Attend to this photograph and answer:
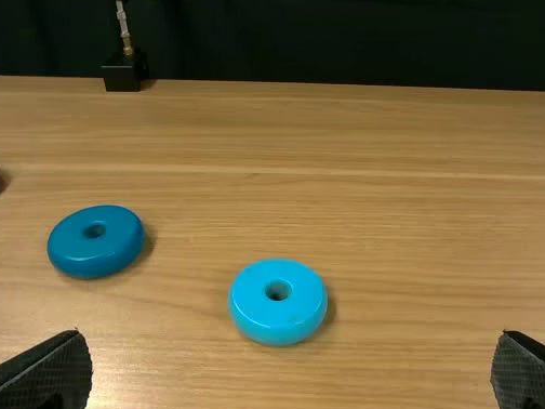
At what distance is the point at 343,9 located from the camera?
24.82 inches

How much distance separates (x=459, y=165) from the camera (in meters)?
0.426

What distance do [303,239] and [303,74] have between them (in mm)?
437

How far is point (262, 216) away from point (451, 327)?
0.556ft

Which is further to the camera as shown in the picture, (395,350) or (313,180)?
(313,180)

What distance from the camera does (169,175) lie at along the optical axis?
40.9cm

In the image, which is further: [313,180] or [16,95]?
[16,95]

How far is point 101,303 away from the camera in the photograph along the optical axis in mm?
287

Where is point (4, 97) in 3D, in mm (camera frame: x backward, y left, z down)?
(-555, 348, -139)

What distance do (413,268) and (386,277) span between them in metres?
0.024

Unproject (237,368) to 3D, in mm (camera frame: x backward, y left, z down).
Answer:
(-248, 20, 96)

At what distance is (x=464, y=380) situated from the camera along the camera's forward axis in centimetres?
23.9

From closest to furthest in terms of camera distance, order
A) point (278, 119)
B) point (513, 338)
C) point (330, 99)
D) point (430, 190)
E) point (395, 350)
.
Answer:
1. point (513, 338)
2. point (395, 350)
3. point (430, 190)
4. point (278, 119)
5. point (330, 99)

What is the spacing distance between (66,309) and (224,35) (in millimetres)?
529

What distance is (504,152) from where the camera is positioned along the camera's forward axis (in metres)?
0.446

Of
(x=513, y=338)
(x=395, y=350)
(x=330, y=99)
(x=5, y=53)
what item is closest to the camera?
(x=513, y=338)

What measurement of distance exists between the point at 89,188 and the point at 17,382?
346 millimetres

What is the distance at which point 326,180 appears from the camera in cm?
40.4

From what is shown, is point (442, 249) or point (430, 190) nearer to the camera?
point (442, 249)

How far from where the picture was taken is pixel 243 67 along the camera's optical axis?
27.78 inches

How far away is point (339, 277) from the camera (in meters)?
0.303

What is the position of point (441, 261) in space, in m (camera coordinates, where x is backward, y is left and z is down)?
(-0.316, -0.130, 0.043)

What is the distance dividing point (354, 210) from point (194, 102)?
0.931 ft
